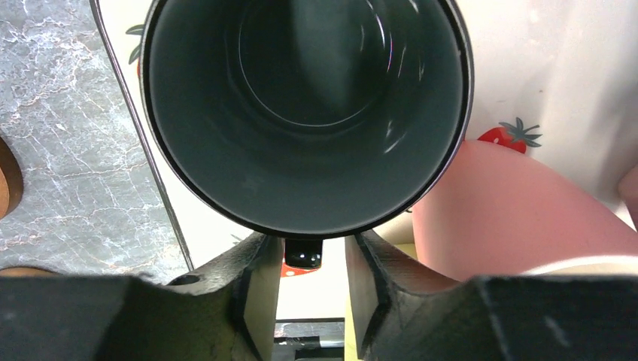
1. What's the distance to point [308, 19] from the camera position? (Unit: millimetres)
128 millimetres
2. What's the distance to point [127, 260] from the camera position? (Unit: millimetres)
256 millimetres
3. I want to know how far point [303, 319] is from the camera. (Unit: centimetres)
26.0 centimetres
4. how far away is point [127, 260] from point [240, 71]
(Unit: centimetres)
20.4 centimetres
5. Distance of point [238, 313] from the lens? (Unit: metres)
0.063 metres
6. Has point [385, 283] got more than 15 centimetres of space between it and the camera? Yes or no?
no
